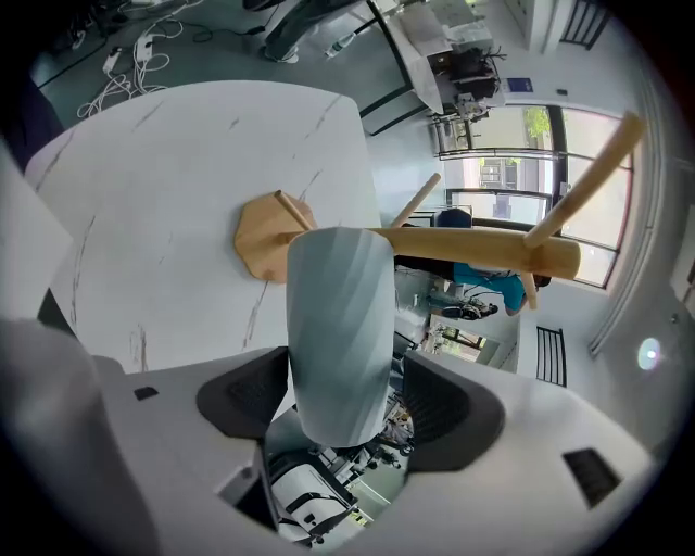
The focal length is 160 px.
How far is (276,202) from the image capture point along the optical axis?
10.09 inches

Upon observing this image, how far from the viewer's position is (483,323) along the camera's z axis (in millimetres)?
3601

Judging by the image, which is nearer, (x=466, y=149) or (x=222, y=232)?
(x=222, y=232)

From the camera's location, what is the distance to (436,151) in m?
2.717

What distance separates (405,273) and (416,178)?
5.096 feet

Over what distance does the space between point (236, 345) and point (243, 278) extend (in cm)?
12.6

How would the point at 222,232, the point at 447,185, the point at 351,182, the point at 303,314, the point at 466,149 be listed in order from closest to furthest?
the point at 303,314, the point at 222,232, the point at 351,182, the point at 466,149, the point at 447,185

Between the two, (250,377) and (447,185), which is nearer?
(250,377)

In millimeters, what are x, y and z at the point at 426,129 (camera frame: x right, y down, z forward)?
(1533, -2695, 2313)

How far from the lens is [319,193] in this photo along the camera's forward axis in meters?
0.320

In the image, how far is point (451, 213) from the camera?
1.754 metres

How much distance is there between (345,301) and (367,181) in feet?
1.408

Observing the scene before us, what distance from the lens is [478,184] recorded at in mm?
2670

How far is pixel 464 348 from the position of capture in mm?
4089

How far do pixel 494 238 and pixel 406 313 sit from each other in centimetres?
319.1

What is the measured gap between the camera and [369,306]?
7.6 cm

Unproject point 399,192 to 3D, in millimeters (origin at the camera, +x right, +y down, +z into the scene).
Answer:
(734, -1084, 2030)

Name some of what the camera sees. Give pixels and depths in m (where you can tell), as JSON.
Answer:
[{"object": "pale grey-blue cup", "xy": [339, 325], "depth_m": 0.072}, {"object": "peg", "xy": [592, 168]}]
